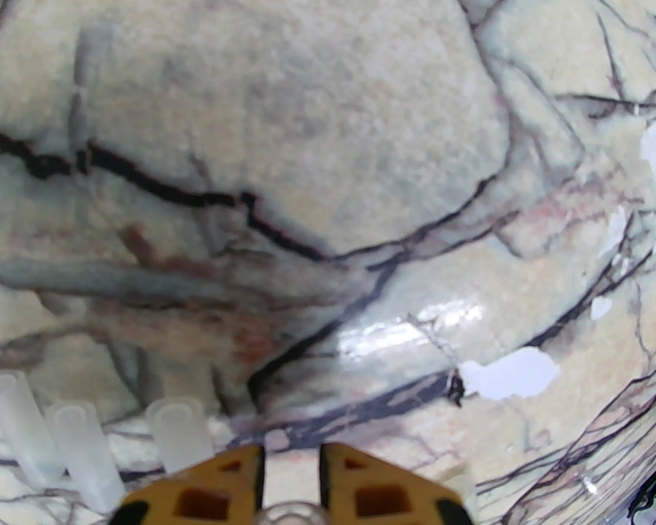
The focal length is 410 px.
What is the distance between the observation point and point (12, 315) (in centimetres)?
8.0

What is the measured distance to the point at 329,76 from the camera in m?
0.082

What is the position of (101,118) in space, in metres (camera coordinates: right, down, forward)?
(-0.049, -0.032, 0.073)

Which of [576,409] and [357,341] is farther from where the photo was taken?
[576,409]

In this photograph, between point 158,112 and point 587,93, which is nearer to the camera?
point 158,112

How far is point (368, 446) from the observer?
117 mm

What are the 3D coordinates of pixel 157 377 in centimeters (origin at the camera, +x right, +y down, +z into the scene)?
(-4.3, 3.0, 9.4)

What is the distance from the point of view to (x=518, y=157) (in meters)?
0.099

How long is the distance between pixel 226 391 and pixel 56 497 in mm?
87

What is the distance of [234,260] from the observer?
9.0 cm

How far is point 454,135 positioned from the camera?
93 millimetres

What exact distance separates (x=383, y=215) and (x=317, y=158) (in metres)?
0.021

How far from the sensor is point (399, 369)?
4.31 inches

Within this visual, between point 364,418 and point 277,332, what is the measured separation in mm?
40

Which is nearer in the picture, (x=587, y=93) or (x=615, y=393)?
(x=587, y=93)

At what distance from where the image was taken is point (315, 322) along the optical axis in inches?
3.90

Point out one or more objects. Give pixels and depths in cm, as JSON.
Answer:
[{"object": "desk", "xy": [302, 114], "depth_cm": 8.3}]

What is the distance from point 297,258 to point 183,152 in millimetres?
35
